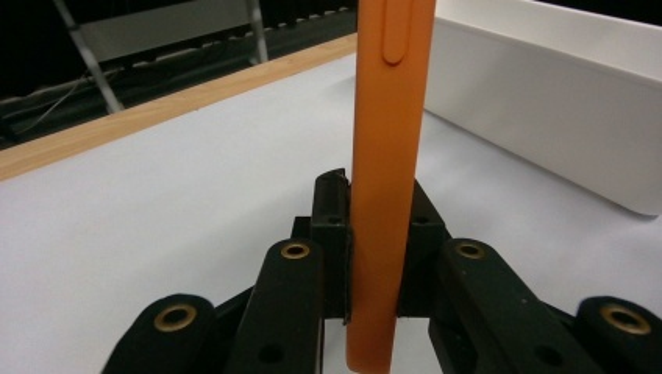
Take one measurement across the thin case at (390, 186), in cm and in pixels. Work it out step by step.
Actual size ~ 1.3 cm
Edges: (352, 185), (414, 187)
Apparent size = sqrt((414 - 352)**2 + (187 - 185)**2) = 62 px
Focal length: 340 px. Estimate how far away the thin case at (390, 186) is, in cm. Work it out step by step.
Depth = focal length * actual size / apparent size = 340 * 1.3 / 62 = 7.1 cm
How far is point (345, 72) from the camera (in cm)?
42.4
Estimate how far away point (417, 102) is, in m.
0.063
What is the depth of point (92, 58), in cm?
135.5
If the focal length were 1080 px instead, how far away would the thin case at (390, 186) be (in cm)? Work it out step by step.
Depth = focal length * actual size / apparent size = 1080 * 1.3 / 62 = 22.6 cm
